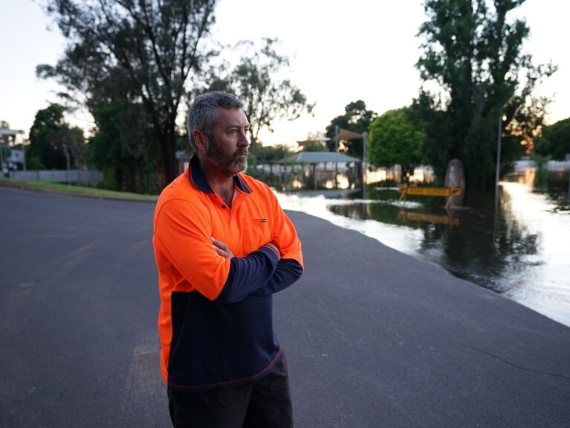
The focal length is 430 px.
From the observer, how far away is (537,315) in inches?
214

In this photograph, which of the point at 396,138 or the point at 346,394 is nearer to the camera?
the point at 346,394

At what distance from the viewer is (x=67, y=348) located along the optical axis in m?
4.16

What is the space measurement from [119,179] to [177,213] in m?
39.4

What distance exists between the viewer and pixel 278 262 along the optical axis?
81.3 inches

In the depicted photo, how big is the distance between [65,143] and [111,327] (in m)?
63.2

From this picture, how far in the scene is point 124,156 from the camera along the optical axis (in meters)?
34.2

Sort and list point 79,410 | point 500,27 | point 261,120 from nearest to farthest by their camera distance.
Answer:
point 79,410
point 500,27
point 261,120

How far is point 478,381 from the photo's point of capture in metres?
3.68

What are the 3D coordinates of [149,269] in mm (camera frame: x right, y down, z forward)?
(-2268, 917, 7151)

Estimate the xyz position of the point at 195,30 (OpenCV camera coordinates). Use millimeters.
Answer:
(-4754, -9776, 22886)

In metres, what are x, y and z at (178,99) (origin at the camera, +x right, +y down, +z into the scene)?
(-5.82, -6.26, 23.49)

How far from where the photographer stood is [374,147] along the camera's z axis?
59.9 m

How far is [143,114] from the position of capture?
2564cm

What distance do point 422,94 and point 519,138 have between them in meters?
10.7

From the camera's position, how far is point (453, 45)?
1319 inches

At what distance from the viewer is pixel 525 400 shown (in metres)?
3.41

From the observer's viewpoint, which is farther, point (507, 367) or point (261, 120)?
point (261, 120)

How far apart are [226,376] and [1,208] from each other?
578 inches

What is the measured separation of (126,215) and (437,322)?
11.0m

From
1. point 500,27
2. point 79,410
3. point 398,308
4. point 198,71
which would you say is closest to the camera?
point 79,410

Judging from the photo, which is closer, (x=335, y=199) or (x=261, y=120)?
(x=335, y=199)

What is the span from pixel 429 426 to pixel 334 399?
71cm
